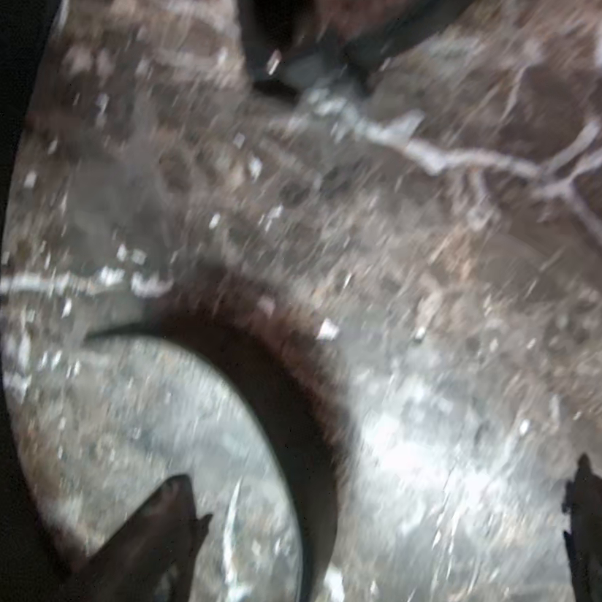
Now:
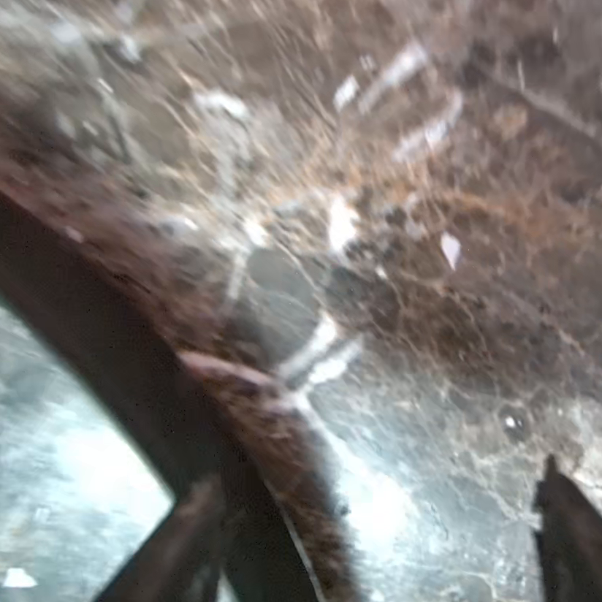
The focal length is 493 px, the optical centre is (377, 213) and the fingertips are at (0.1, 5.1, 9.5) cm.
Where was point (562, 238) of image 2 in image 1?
out of view
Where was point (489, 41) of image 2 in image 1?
out of view
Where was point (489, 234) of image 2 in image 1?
out of view
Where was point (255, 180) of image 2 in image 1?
[534, 10]
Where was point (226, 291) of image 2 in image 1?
[505, 100]
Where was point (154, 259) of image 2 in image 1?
[448, 77]
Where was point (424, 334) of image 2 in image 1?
out of view
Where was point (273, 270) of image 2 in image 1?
[546, 83]
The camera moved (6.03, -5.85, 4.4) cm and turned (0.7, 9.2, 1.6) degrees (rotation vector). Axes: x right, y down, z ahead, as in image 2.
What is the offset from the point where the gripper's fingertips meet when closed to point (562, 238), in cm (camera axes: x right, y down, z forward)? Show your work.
Same point in image 1: out of view, so can't triangulate
Depth ~ 13.3 cm
Right of the camera = (x - centre x) * depth / focal length = (562 - 377) * 13.3 / 493 = 5.0 cm
Down from the camera = (y - centre y) * depth / focal length = (238 - 213) * 13.3 / 493 = 0.7 cm
Offset = (right, down, depth) - fingertips = (5.0, 0.7, 13.3) - (0.1, 5.1, 9.5) = (4.9, -4.4, 3.8) cm
Between the fingers? no
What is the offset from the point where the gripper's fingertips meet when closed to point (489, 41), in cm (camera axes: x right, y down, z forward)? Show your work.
Same point in image 1: out of view, so can't triangulate
Depth ~ 13.4 cm
Right of the camera ~ 3.1 cm
Down from the camera ~ -4.4 cm
Offset = (right, down, depth) - fingertips = (3.1, -4.4, 13.4) - (0.1, 5.1, 9.5) = (3.0, -9.5, 3.9) cm
Between the fingers? no
